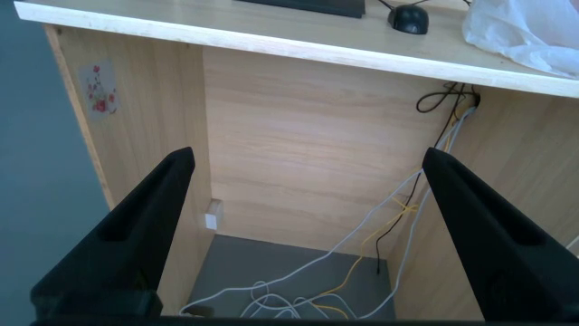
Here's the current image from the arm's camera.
Range to point (341, 41), in inches? Reply in plain English.
It's roughly 12.7 inches from the lens.
the depth at the counter at pixel (298, 136), in inches? Reply in plain English.
I'd estimate 36.0 inches.
Point (439, 293) or point (411, 263), farther from camera? Reply in plain English.
My answer is point (411, 263).
Guess how far point (396, 183) is from the lens. I need it in inches. Reply in plain English.
Depth: 38.6 inches.
distance from the counter at pixel (298, 136) to point (282, 183), in inches? Reply in plain English.
7.9 inches or so.
